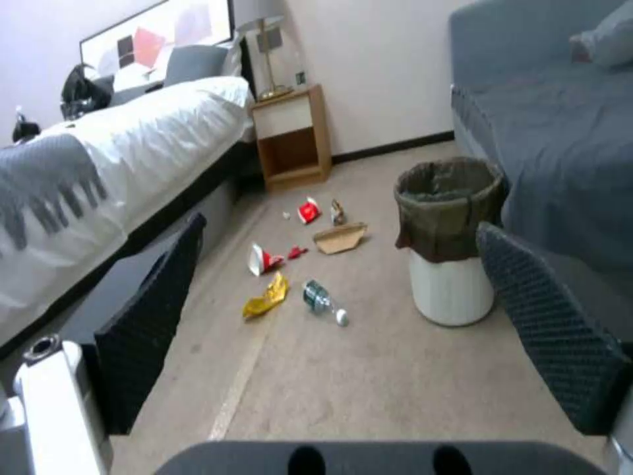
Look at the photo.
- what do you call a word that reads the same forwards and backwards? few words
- A palindrome
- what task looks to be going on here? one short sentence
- The robot seems to be picking up litter from the floor to put in the bin.
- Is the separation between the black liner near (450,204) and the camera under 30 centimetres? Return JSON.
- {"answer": false}
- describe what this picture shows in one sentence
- A bedroom seen from between two dark gripper fingers, with litter scattered on the carpet near a lined bin, a bed on the left, a nightstand at the back and a grey-blue couch or bed on the right.
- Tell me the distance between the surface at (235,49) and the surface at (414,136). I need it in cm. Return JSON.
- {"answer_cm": 122}
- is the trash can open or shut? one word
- Open
